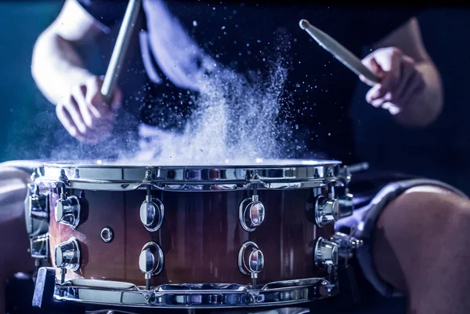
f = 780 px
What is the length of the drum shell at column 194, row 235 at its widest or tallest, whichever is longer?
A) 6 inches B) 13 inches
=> B
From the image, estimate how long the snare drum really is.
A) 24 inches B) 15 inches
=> B
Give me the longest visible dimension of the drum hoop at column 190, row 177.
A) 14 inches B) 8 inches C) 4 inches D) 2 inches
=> A
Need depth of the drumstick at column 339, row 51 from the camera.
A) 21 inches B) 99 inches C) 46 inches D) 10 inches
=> C
